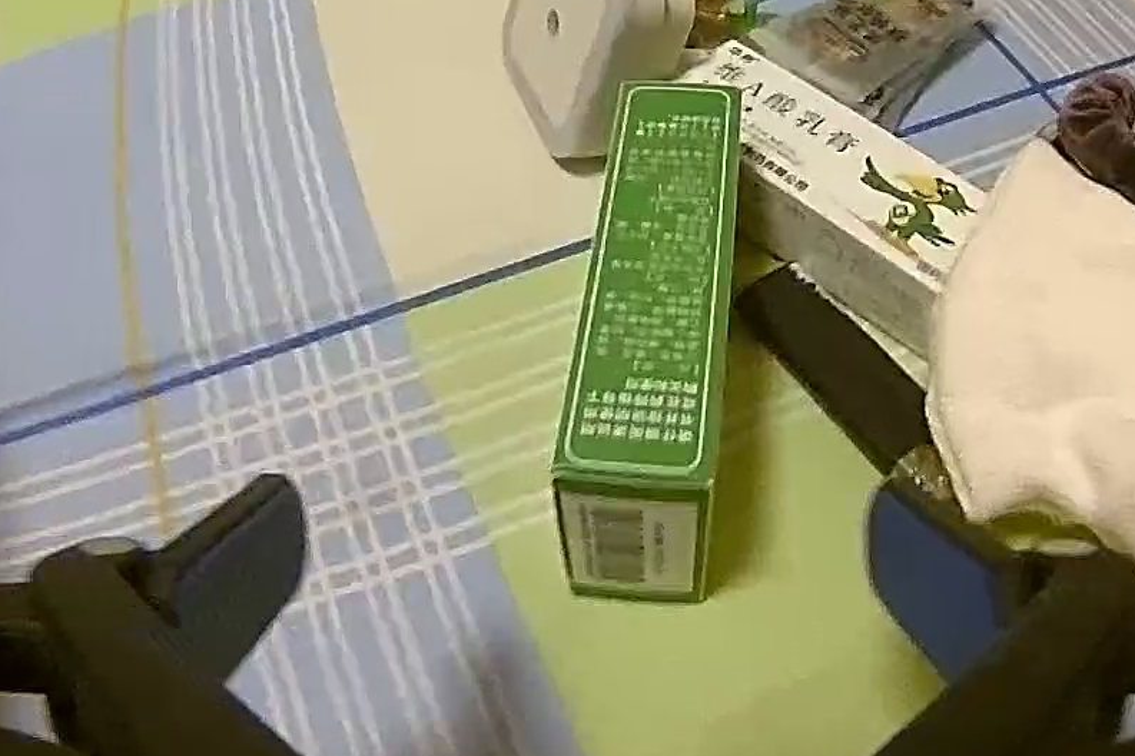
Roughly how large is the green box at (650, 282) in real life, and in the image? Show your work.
Physical span ~ 12.3 cm
Edges: (624, 595), (667, 83)
Span in pixels = sqrt((667 - 624)**2 + (595 - 83)**2) = 514 px
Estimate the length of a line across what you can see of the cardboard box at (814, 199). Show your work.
Physical span ~ 4.6 cm
Edges: (777, 258), (865, 121)
Span in pixels = sqrt((865 - 777)**2 + (258 - 121)**2) = 163 px
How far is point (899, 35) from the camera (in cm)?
32.5
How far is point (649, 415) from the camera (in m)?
0.20
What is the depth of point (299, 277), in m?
0.30
